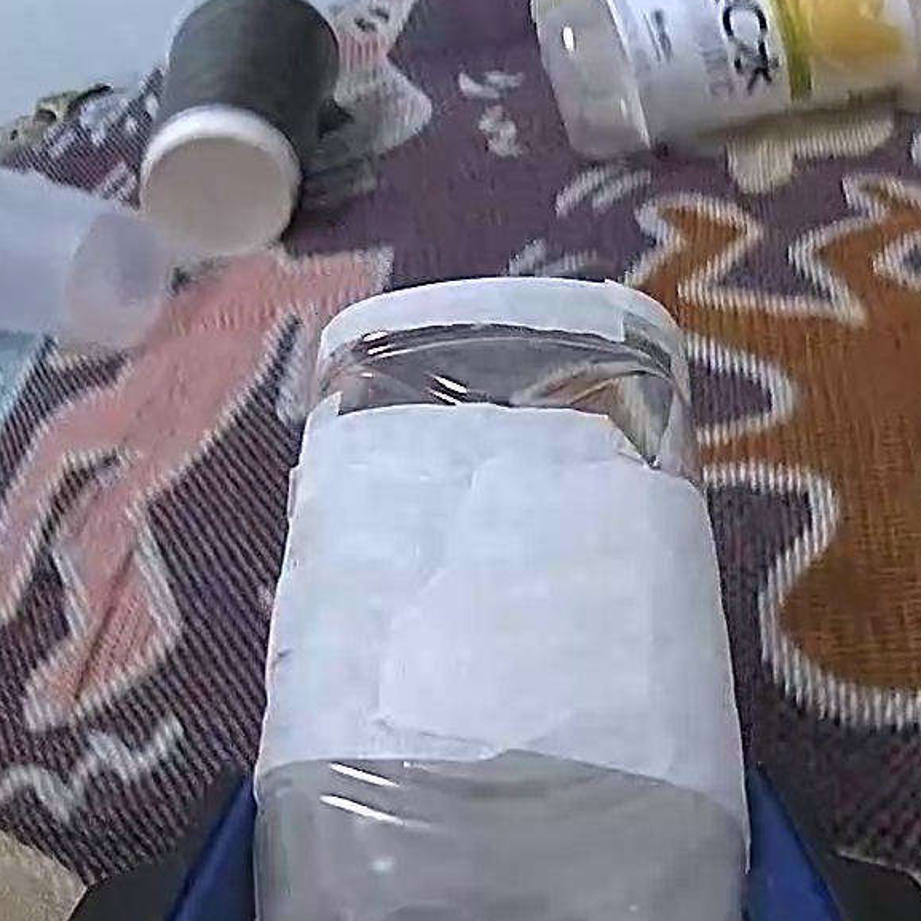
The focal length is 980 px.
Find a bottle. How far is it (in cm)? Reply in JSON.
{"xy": [500, 762], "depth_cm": 10.1}
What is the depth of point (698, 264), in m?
0.283
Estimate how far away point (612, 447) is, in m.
0.127
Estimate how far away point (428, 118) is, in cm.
42.4
